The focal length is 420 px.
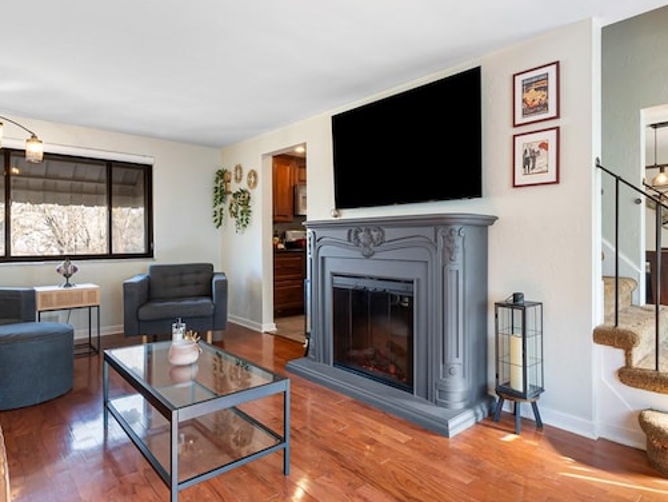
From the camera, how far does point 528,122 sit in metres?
2.44

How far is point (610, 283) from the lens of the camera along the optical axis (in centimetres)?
271

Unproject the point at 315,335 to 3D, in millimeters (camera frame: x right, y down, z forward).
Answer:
(-144, 698, 3476)

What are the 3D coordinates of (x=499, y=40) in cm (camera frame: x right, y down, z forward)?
(100, -127, 244)

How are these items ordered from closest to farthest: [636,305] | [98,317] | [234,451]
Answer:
1. [234,451]
2. [636,305]
3. [98,317]

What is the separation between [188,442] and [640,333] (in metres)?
2.41

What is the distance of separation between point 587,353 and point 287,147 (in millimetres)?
3393

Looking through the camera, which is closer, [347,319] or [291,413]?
[291,413]

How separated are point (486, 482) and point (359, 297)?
1582 millimetres

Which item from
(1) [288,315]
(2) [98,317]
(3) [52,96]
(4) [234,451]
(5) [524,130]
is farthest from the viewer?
(1) [288,315]

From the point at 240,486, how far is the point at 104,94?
3200mm

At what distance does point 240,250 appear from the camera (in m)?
5.30

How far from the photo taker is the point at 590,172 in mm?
2192

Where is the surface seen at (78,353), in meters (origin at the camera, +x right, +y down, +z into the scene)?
(-2.42, 0.97, 4.17)

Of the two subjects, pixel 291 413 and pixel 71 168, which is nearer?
pixel 291 413

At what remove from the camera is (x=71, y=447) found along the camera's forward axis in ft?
7.57

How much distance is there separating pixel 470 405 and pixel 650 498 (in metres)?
0.98

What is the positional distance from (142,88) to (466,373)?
3.22 meters

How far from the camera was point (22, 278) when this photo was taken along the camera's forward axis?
14.4ft

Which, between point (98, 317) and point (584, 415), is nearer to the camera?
point (584, 415)

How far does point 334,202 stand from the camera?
152 inches

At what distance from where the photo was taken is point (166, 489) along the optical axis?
6.29ft

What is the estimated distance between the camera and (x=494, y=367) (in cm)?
266
